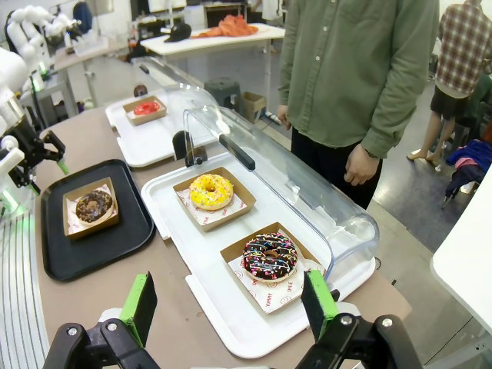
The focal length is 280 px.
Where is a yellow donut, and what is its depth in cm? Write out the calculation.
Location: (211, 191)
Edges: (190, 192), (232, 192)
Apparent size = 232 − 190 = 42 px
True size ≈ 8.9 cm
Depth = focal length × true size ÷ apparent size = 280 × 8.9 ÷ 42 = 59.3 cm
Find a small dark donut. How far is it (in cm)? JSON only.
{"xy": [96, 203], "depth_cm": 56.6}
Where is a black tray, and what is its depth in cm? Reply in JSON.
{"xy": [69, 259], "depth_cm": 49.0}
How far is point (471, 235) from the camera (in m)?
0.506
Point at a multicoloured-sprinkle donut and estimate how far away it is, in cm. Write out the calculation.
Location: (270, 254)
Edges: (243, 257), (297, 257)
Apparent size = 297 − 243 = 54 px
True size ≈ 9.1 cm
Depth = focal length × true size ÷ apparent size = 280 × 9.1 ÷ 54 = 47.2 cm
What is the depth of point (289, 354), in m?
0.362
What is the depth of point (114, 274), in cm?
47.0
